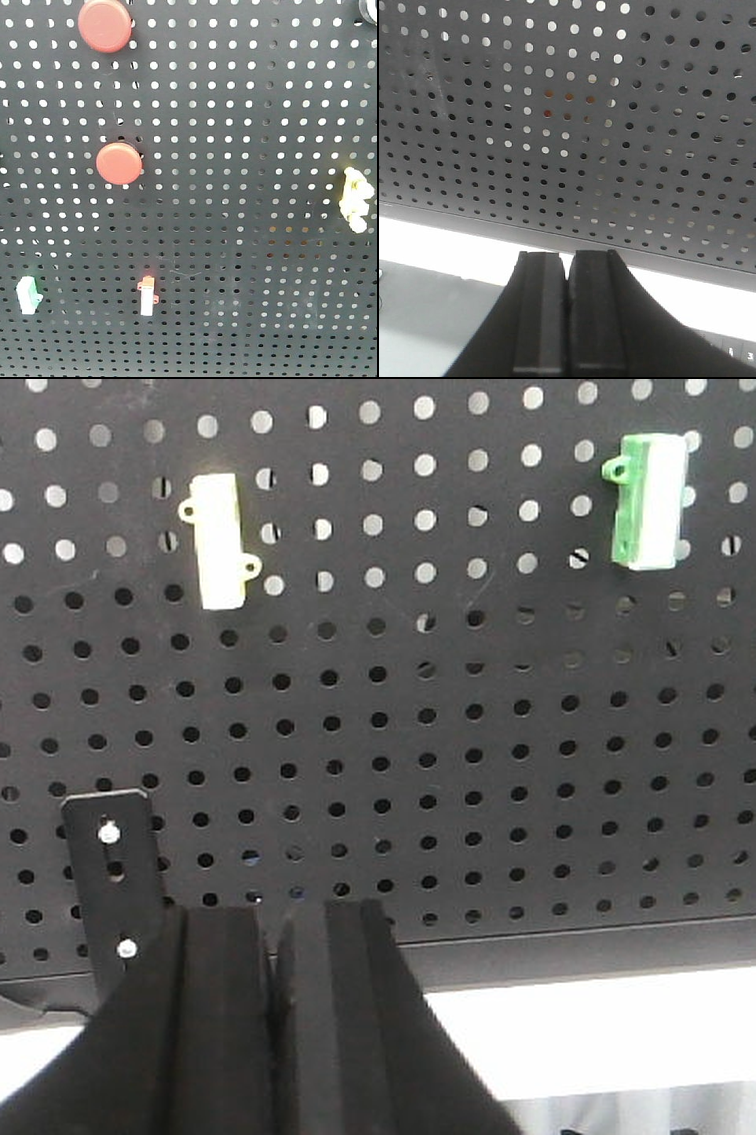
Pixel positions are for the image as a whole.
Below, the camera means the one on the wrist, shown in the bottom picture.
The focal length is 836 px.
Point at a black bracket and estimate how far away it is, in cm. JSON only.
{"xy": [114, 887], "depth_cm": 29.8}
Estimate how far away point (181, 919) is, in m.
0.10
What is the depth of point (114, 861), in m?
0.29
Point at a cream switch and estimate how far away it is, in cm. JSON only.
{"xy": [219, 538], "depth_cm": 24.2}
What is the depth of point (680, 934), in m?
0.32
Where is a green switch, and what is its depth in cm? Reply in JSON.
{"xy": [647, 502], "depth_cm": 24.2}
